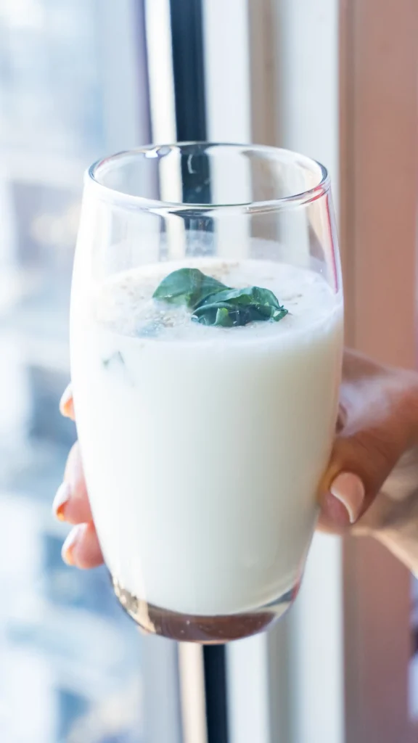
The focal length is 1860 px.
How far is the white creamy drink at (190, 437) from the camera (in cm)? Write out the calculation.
Edges: (205, 257), (205, 617)
Real size ≈ 10.1 cm
Size in the image = 617 − 257 = 360 px
Distance = focal length × real size / size in the image = 1860 × 10.1 / 360 = 52.2 cm
